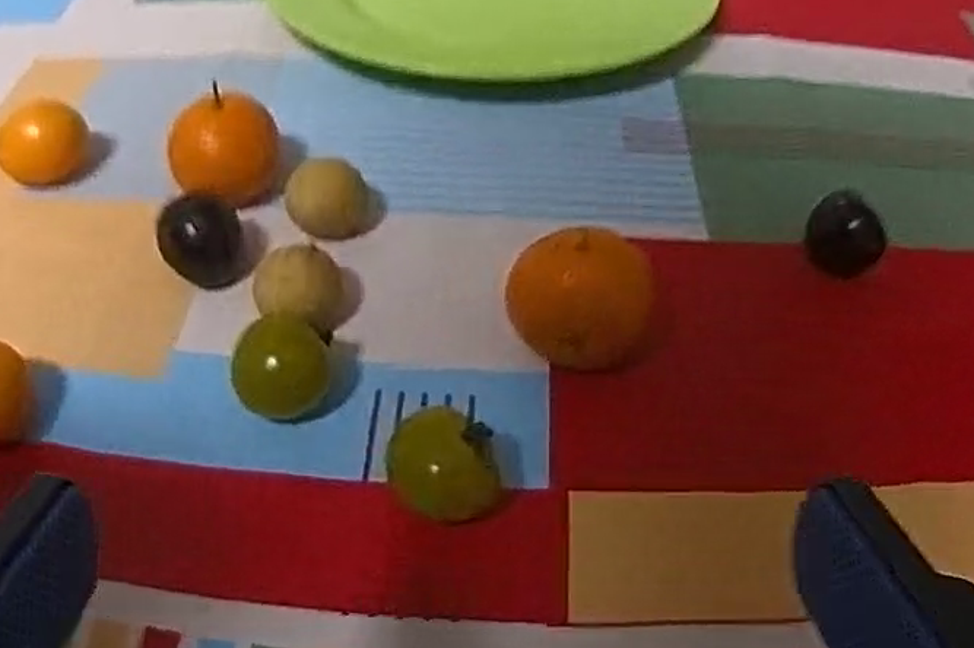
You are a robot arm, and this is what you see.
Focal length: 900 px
<question>Suppose two copies of the green tomato-like fruit @ (282,365) slid sideways at the same speed in opposite directions. Which way, left or right, is the one that exits the photo last going?</question>
<answer>right</answer>
<question>Turning the photo upside down by spinning it 180 degrees, on which side would the green tomato-like fruit @ (282,365) appear, left or right?</question>
<answer>right</answer>
